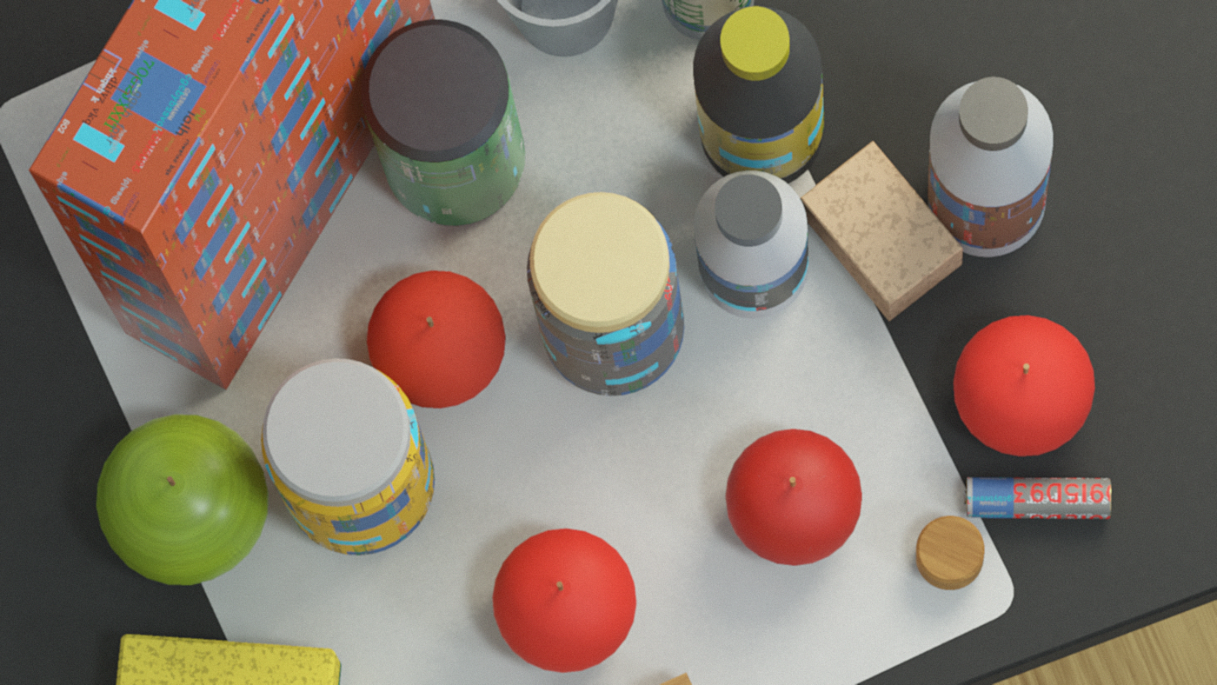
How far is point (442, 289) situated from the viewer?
243.0 centimetres

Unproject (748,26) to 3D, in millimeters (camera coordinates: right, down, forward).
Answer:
(61, -138, 2352)

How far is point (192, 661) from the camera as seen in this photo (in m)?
2.420

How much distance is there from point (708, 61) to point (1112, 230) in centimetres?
22.3

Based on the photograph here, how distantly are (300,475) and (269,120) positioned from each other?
163 millimetres

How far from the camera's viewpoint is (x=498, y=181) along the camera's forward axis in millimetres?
2448

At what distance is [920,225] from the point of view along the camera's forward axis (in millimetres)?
2449

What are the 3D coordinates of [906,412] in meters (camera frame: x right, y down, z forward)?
(0.137, 0.032, 2.462)

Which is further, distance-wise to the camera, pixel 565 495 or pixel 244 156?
pixel 565 495

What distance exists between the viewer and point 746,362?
2.471m

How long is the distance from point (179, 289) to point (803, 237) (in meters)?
0.292

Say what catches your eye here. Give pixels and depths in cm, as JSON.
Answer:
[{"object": "cylinder", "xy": [950, 553], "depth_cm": 242.5}, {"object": "jar", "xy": [606, 294], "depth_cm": 234.3}]

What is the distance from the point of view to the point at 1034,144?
2.361 meters

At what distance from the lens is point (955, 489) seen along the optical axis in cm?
245.3

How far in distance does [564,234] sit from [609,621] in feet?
0.588

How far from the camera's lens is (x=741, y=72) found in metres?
2.353

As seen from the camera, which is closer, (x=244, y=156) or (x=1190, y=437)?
(x=244, y=156)

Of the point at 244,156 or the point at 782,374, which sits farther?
the point at 782,374
